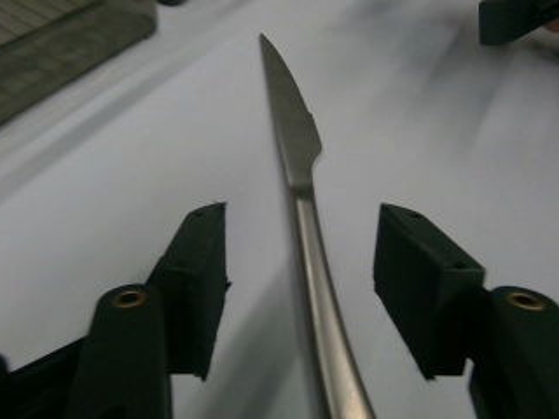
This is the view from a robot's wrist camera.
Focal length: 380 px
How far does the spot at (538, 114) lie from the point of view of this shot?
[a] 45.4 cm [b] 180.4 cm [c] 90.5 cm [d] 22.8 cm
d
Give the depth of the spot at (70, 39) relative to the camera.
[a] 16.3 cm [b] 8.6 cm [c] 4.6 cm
a
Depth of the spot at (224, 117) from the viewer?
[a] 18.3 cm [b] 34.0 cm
a
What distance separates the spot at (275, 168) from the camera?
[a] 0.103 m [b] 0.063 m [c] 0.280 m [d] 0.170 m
d
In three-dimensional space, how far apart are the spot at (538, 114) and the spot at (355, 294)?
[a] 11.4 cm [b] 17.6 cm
b
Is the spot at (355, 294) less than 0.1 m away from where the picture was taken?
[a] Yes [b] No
b
